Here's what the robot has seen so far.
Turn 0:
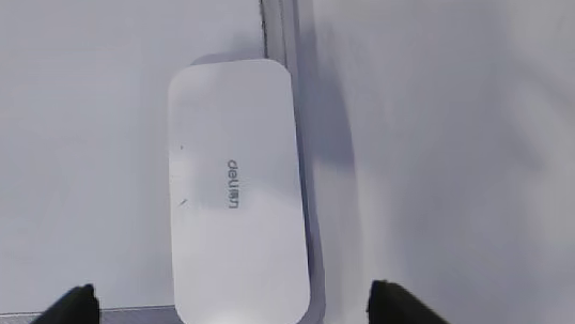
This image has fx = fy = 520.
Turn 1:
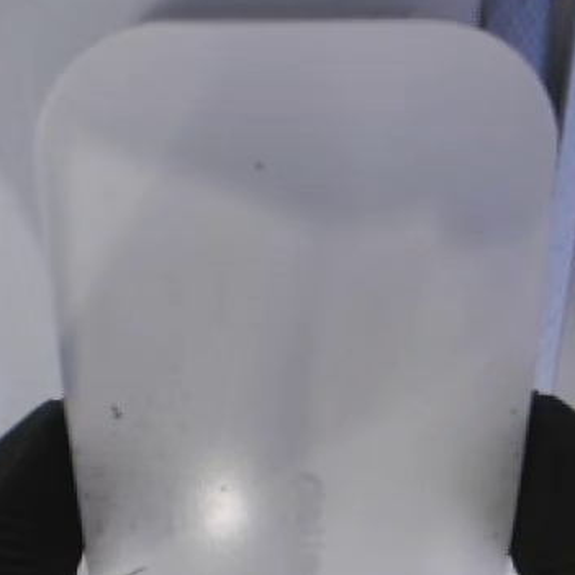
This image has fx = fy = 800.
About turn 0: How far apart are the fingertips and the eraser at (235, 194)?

Estimated at 12.3 cm.

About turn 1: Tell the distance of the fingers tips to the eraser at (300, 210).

Close to 4.3 cm.

